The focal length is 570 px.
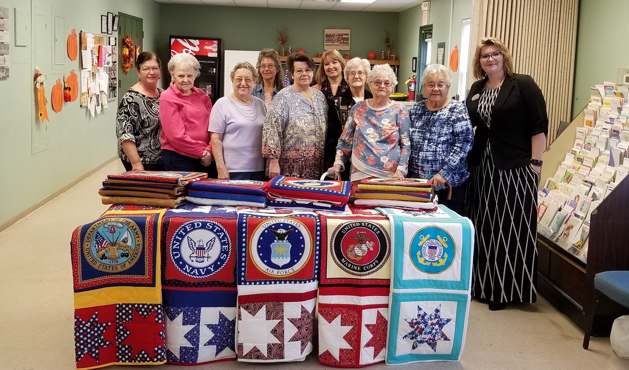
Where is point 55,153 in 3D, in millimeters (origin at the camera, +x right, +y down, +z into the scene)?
(-2735, -332, 5973)

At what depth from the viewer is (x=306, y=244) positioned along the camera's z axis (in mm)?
2520

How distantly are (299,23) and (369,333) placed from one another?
32.2 ft

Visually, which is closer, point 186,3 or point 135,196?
point 135,196

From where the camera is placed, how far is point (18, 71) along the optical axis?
4957 mm

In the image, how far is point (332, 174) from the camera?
3.31 m

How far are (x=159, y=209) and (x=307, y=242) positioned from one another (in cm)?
70

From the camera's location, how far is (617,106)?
11.4ft

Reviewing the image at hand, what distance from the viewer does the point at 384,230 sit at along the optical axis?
256 centimetres

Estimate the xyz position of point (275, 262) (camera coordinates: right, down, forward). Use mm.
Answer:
(-171, 342, 2506)

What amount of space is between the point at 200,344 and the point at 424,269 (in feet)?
3.53

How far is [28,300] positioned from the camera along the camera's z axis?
3.37 m

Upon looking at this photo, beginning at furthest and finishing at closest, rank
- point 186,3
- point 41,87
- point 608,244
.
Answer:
1. point 186,3
2. point 41,87
3. point 608,244

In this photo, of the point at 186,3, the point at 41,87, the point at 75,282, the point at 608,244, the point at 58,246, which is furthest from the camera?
the point at 186,3

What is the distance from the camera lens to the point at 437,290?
258cm

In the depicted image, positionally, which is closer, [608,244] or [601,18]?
[608,244]

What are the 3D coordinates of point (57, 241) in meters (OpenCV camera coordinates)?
(-2.08, 0.45, 4.58)

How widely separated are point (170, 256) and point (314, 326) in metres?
0.89

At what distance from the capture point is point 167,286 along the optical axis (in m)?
2.52

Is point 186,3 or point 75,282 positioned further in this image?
point 186,3

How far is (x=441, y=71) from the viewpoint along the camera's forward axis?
315 centimetres

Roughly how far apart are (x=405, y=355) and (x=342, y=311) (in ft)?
1.25

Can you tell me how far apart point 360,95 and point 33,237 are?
2958 mm
